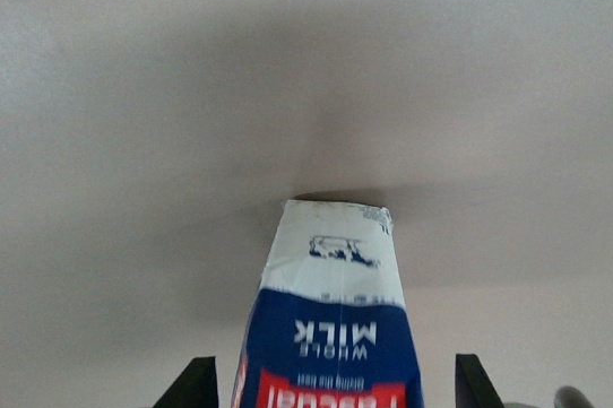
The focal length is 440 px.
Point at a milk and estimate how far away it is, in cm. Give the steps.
Location: (334, 319)
Opposite edges: (244, 337), (412, 337)
Span in the image = 412 - 244 = 168 px
Actual span: about 7.5 cm
Depth = focal length * actual span / span in the image = 440 * 7.5 / 168 = 19.6 cm
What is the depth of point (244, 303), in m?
0.348
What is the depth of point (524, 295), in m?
0.342
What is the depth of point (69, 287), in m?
0.343
